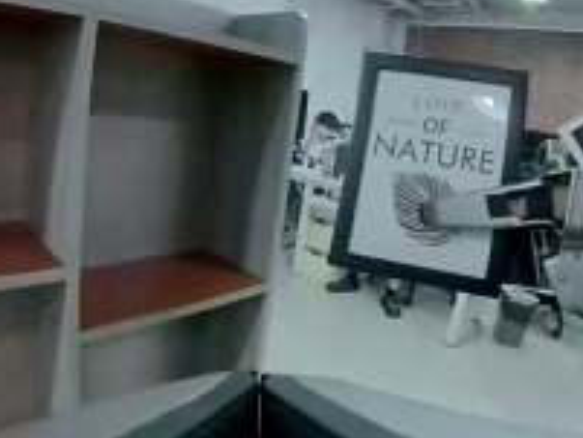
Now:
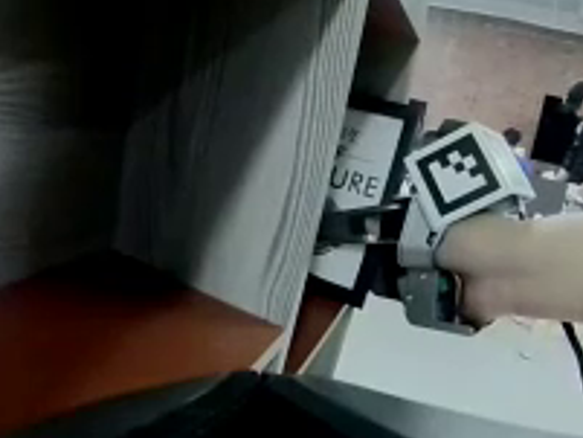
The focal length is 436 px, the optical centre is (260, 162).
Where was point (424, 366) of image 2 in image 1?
[521, 422]
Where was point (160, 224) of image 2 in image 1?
[33, 203]
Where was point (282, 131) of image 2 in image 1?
[60, 139]
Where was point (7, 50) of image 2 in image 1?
out of view
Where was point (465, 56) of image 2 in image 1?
out of view
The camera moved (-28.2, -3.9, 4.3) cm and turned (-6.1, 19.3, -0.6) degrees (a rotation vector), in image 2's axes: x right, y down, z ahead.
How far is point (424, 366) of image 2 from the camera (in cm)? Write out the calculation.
Match in image 1: (521, 422)
Lens distortion: too large to triangulate
Depth ≈ 198.0 cm
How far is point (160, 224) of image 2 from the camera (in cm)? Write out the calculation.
Match in image 1: (33, 203)
Lens distortion: too large to triangulate
Depth ≈ 26.3 cm
